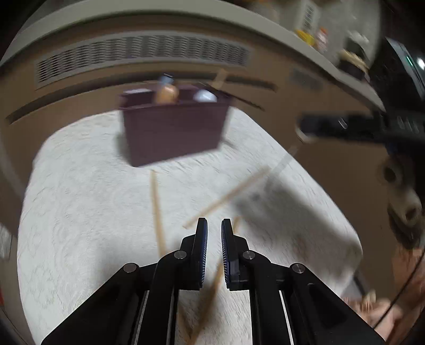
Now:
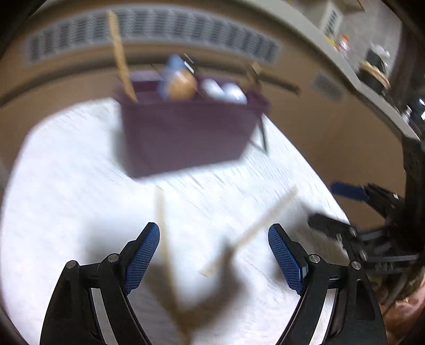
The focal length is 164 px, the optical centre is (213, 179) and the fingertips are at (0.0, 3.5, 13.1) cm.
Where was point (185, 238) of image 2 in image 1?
[172, 203]
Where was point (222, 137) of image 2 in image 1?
[198, 131]
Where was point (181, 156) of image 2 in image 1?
[169, 147]
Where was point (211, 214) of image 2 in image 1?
[192, 187]
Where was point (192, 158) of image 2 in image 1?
[177, 148]
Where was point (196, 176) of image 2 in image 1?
[181, 161]
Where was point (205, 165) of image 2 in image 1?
[188, 153]
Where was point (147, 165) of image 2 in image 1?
[144, 157]
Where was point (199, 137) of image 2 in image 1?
[180, 132]
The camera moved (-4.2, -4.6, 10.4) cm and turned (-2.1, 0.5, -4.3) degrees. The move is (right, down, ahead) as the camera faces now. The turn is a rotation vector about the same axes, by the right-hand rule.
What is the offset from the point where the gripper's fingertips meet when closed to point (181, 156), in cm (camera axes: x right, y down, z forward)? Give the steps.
In image 1: (169, 147)
Lens distortion: too large to triangulate
Estimated depth ≈ 18.1 cm
Right of the camera = (x − centre x) × depth ÷ focal length = (181 − 213) × 18.1 ÷ 164 = -3.5 cm
Down from the camera = (y − centre y) × depth ÷ focal length = (156 − 179) × 18.1 ÷ 164 = -2.5 cm
From the fingertips = (right, down, depth) − fingertips = (-3.5, -2.5, 18.1) − (0.0, 3.5, 13.1) = (-3.5, -6.0, 5.0) cm
Would closing now pinch that exact spot? no
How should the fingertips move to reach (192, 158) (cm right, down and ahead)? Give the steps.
In image 1: (177, 148)
Lens distortion: too large to triangulate
Estimated depth ≈ 19.1 cm
Right of the camera = (x − centre x) × depth ÷ focal length = (192 − 213) × 19.1 ÷ 164 = -2.4 cm
Down from the camera = (y − centre y) × depth ÷ focal length = (158 − 179) × 19.1 ÷ 164 = -2.4 cm
From the fingertips = (right, down, depth) − fingertips = (-2.4, -2.4, 19.1) − (0.0, 3.5, 13.1) = (-2.4, -5.9, 6.0) cm
Would closing now pinch that exact spot? no
